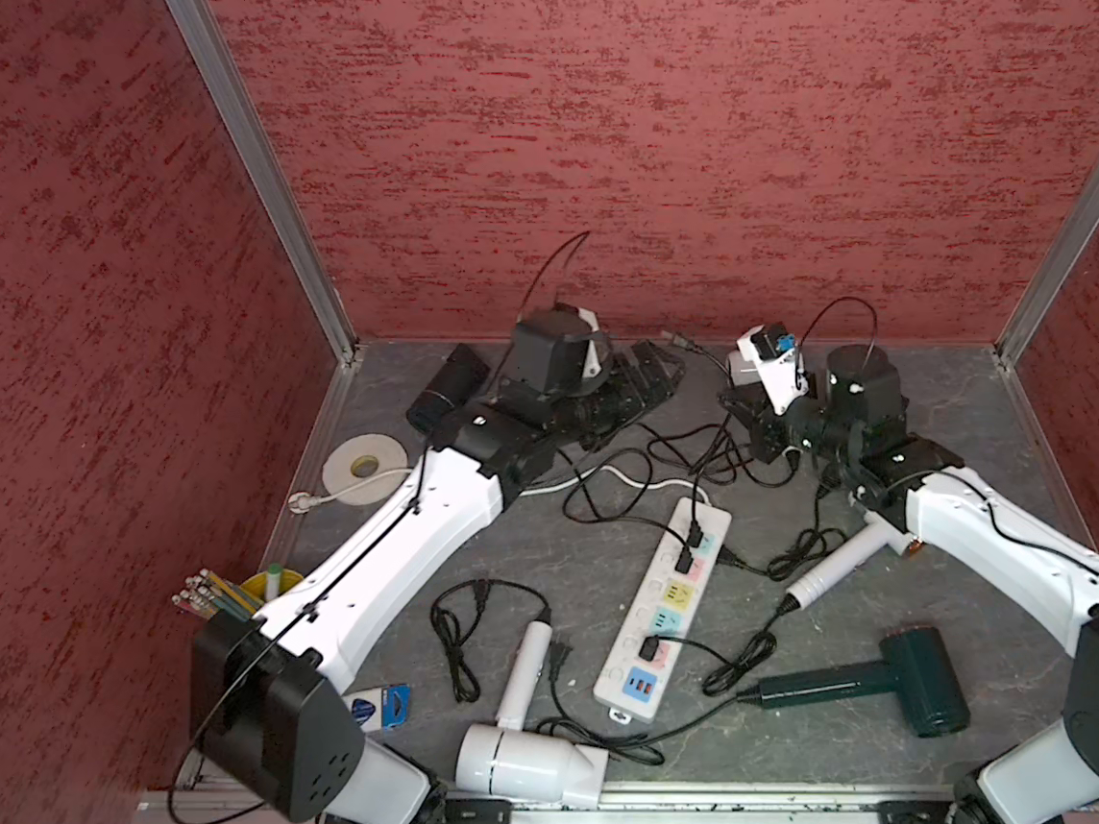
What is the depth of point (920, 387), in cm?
118.4
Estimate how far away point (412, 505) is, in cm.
50.3
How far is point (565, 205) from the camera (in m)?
1.041
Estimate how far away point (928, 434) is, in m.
1.124
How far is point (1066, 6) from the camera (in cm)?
83.6
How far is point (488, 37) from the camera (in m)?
0.856
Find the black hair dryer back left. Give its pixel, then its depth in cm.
(436, 407), 107.4 cm
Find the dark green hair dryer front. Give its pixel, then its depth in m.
(915, 660), 0.835 m
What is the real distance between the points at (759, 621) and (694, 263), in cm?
56.2
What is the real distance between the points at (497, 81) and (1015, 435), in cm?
94.5
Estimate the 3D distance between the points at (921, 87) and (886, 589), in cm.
66.9
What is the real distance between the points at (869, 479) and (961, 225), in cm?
62.5
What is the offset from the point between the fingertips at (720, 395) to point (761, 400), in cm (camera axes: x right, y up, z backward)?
3.5, -0.8, 8.3
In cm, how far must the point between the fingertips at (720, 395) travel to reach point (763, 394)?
9.9
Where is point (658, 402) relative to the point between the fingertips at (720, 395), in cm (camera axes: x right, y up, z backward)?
-7.7, -1.1, 14.6
